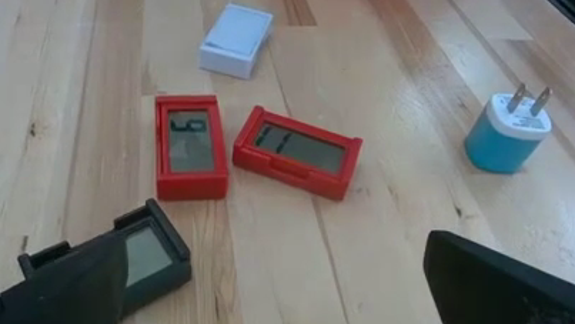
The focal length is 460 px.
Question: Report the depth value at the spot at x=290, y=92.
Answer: 29.8 centimeters.

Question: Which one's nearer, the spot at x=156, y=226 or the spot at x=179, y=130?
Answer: The spot at x=156, y=226, I think.

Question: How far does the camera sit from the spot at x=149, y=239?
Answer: Somewhere near 19.5 centimeters.

